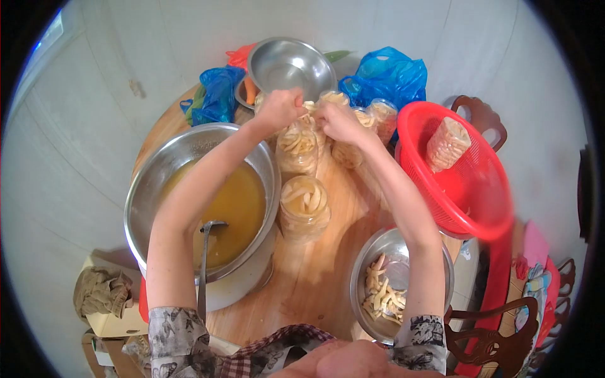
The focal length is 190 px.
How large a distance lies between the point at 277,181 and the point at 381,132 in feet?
1.110

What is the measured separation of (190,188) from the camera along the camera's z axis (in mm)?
246

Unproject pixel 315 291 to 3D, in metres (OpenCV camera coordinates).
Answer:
(0.045, 0.223, 0.399)

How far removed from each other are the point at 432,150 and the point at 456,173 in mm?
145

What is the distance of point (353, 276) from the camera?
1.112 feet

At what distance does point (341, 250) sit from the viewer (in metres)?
0.442

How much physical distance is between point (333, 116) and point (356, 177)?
251 mm

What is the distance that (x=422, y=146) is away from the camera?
56.1cm

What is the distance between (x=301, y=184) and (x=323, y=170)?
22.5 cm

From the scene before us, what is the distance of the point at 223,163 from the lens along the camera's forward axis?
0.947ft

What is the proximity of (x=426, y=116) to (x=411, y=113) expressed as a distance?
4.15 inches

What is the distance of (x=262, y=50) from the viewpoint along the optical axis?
1.637 feet

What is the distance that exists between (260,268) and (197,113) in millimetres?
498

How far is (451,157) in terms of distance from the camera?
1.390 ft

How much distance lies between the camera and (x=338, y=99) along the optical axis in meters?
0.483

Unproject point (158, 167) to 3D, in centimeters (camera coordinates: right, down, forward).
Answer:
(-36.5, -6.8, 41.6)

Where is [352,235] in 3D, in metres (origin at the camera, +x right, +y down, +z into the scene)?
(0.141, 0.106, 0.459)

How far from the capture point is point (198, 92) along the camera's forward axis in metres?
0.714
